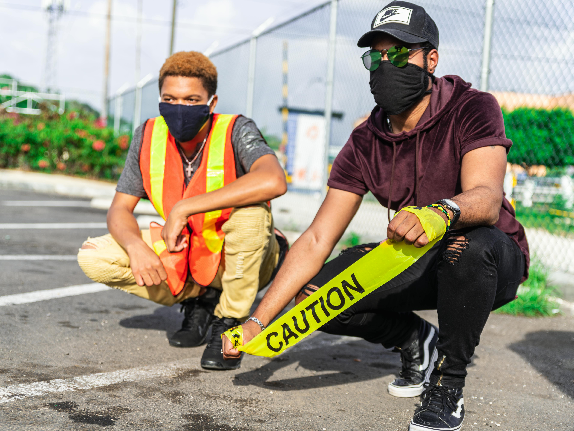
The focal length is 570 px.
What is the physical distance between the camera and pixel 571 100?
5024mm

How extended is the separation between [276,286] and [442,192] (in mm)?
811

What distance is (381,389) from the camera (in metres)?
2.60

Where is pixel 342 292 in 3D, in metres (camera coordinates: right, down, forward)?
(0.21, 0.28, 2.11)

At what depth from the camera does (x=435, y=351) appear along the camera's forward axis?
267 centimetres

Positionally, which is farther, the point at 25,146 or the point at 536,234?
the point at 25,146

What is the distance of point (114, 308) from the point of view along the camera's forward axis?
145 inches

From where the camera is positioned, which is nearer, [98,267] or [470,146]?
[470,146]

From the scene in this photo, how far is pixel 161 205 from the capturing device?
3.09m

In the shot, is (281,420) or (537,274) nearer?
(281,420)

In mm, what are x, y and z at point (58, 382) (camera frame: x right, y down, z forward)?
(-933, 682, 2290)

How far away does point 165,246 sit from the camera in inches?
116

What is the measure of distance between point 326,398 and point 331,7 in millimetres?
4934

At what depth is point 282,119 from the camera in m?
7.51

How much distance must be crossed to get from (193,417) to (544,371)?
1.93 metres

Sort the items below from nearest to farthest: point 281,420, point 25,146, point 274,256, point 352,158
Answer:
point 281,420, point 352,158, point 274,256, point 25,146

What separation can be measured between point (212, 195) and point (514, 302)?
271 cm

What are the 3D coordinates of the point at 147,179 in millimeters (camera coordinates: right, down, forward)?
(-767, -196, 3097)

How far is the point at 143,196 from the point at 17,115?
1542 cm

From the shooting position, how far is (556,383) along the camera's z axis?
280 cm

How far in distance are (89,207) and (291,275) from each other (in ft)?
26.3

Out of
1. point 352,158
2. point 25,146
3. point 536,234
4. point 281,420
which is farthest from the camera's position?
point 25,146

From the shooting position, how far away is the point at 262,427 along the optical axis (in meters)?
2.05
